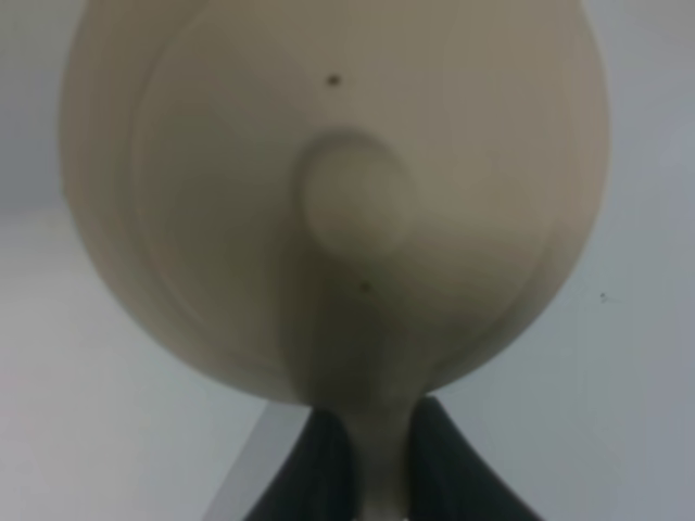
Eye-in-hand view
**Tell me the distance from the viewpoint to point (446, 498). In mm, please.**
approximately 84 millimeters

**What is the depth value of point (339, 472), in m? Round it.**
approximately 0.09 meters

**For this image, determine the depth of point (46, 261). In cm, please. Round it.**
approximately 19 centimeters

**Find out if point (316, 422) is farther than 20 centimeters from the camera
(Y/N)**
N

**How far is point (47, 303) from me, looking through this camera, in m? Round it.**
approximately 0.20 meters

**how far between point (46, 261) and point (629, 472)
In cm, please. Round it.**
approximately 26 centimeters

